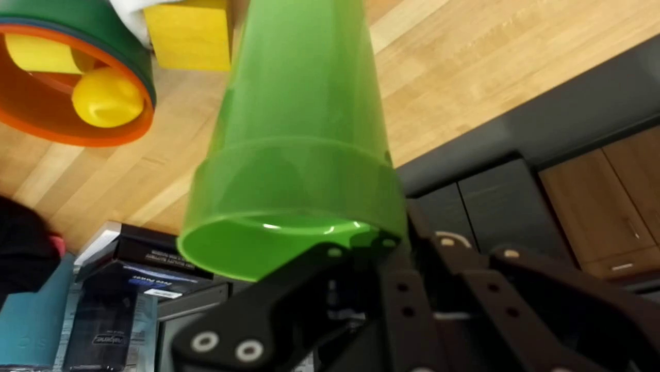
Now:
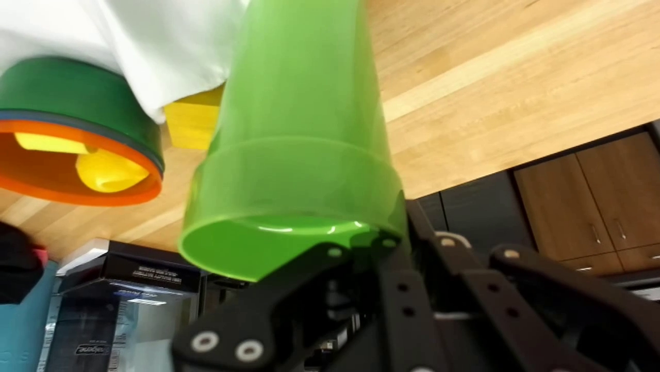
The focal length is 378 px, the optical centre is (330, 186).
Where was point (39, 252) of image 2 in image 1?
[56, 241]
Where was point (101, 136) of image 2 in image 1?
[85, 40]
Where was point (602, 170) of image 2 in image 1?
[631, 162]
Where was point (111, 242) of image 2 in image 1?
[123, 225]
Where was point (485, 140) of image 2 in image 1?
[483, 71]
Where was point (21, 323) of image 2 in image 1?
[39, 312]
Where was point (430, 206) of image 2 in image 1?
[454, 215]
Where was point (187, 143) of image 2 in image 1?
[175, 62]
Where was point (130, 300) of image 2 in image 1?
[146, 292]
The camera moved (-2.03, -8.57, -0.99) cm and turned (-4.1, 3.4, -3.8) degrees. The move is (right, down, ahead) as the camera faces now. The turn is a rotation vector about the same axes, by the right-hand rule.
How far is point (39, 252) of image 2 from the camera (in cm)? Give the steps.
Match in image 1: (56, 241)
Lens distortion: small
Without the rotation = (56, 241) rotated by (4.1, -3.4, 3.8) degrees = (20, 196)
Disparity in y = 196 - 252 = -56 px
Pixels from centre = 196 - 186 = 10 px
Depth = (focal length · move down - pixels from centre · move ahead) / disparity = (378 · (-8.57) - 10 · (-0.99)) / (-56) = (-3239.46 - (-9.9)) / (-56) = -3229.56 / (-56) = 57.7 cm
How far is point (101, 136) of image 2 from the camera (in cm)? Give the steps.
Match in image 1: (85, 40)
Lens distortion: small
Without the rotation = (85, 40) rotated by (4.1, -3.4, 3.8) degrees = (55, -17)
Disparity in y = -17 - 136 = -153 px
Pixels from centre = -17 - 186 = -203 px
Depth = (focal length · move down - pixels from centre · move ahead) / disparity = (378 · (-8.57) - (-203) · (-0.99)) / (-153) = (-3239.46 - 200.97) / (-153) = -3440.43 / (-153) = 22.5 cm
